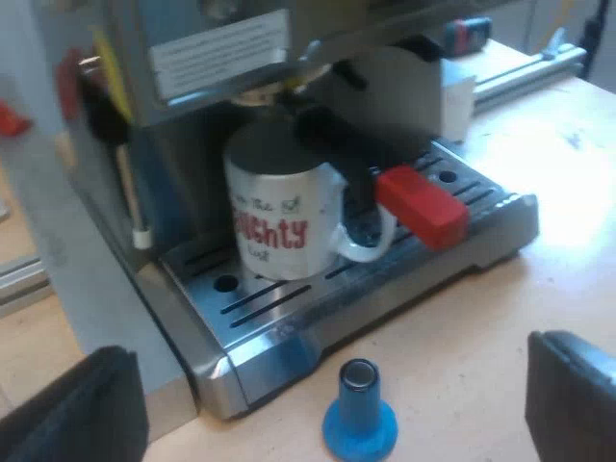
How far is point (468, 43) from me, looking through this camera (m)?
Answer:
approximately 0.801 m
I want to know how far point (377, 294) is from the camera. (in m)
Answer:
approximately 0.426 m
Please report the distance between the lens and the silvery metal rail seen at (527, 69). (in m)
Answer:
approximately 0.729 m
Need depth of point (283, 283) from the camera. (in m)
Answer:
approximately 0.424 m
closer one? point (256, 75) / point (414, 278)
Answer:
point (256, 75)
